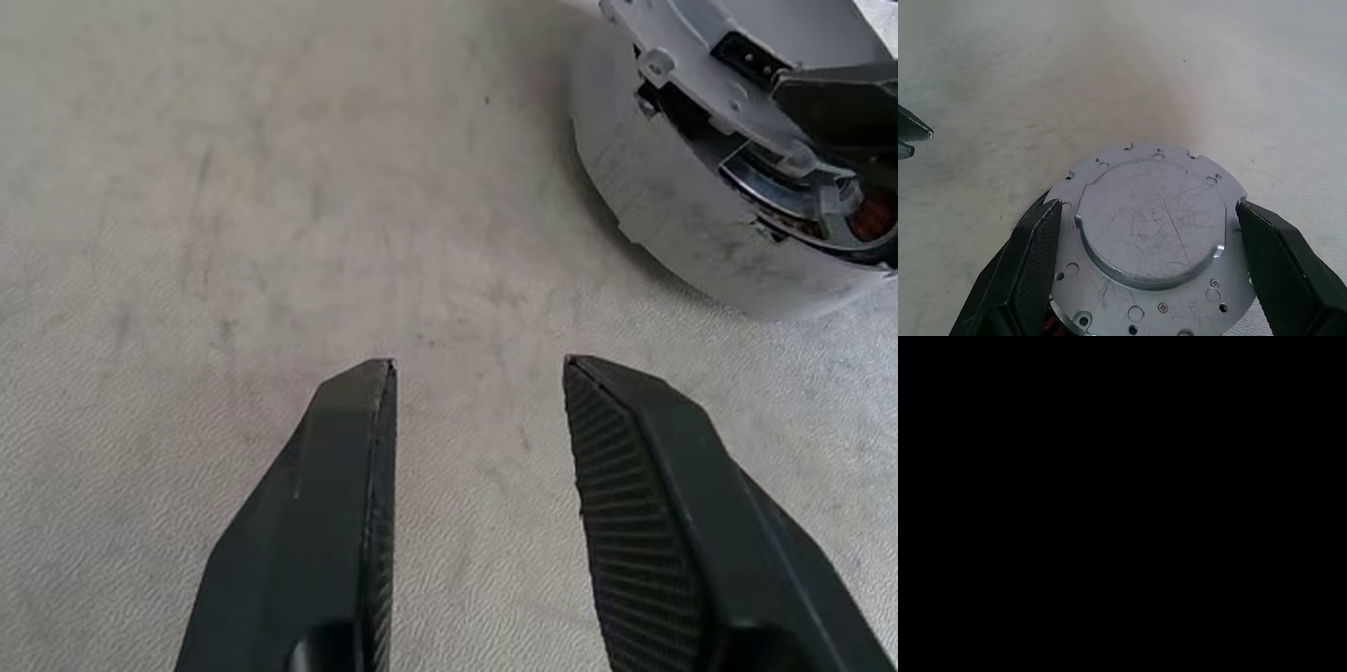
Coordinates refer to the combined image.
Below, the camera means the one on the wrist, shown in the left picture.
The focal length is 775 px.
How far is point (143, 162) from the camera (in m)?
0.138
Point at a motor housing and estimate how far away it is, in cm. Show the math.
Pixel: (689, 202)
Edges: (579, 147), (886, 49)
Apparent span = √((886 - 579)² + (147 - 49)²) = 322 px
Real span ≈ 6.5 cm
Distance = focal length × real span / apparent span = 775 × 6.5 / 322 = 15.6 cm
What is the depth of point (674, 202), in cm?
15.5
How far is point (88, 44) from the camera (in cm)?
14.5
